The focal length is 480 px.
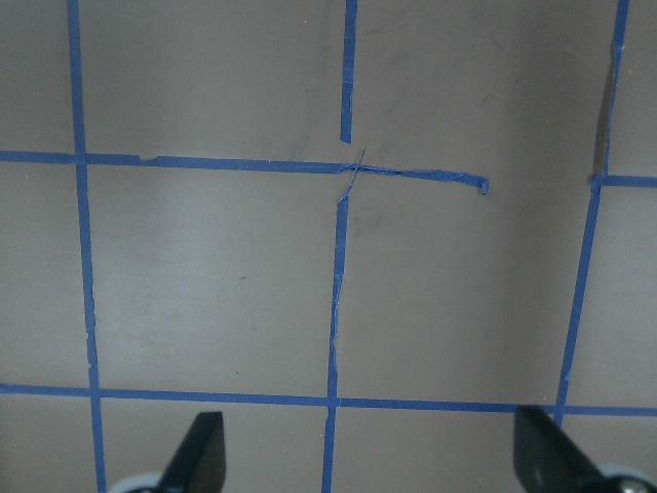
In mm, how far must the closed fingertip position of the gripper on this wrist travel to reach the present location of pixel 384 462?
396

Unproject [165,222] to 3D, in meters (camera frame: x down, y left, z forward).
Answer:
(-0.023, 0.158, 0.457)

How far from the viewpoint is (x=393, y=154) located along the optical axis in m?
0.444

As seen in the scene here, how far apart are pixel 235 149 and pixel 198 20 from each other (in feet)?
0.375

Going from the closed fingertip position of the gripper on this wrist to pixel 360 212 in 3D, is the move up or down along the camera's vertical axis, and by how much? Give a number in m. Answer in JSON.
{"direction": "up", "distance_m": 0.090}

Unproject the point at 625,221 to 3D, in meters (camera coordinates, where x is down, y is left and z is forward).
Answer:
(-0.024, -0.283, 0.457)

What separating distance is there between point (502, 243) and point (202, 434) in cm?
39.3

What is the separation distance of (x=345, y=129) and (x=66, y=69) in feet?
0.836

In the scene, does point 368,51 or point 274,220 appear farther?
point 274,220

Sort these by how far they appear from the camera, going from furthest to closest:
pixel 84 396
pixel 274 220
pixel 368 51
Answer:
pixel 84 396 → pixel 274 220 → pixel 368 51

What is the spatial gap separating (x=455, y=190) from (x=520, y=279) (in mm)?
112

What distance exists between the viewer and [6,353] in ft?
1.598

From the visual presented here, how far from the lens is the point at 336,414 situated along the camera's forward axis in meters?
0.501

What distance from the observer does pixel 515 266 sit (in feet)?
1.531

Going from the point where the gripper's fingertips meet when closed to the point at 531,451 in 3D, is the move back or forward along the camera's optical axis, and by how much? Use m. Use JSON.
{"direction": "back", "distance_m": 0.028}

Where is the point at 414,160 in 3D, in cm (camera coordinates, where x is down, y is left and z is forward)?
(-8.0, -7.8, 44.5)

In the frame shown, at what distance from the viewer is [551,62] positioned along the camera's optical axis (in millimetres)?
426

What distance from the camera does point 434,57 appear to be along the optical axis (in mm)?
425

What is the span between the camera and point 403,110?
1.427 ft

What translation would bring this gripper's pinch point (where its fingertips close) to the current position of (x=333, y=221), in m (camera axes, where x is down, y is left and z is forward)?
(-0.082, 0.009, 0.297)

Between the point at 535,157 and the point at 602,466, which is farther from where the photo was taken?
the point at 602,466

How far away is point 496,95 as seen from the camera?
0.432 meters

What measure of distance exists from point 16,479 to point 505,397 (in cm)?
53.5

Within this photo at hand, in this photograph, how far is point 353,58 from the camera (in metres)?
0.425

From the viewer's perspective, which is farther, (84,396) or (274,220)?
(84,396)

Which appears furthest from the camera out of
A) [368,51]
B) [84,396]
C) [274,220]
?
[84,396]

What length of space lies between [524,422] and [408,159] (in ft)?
1.098
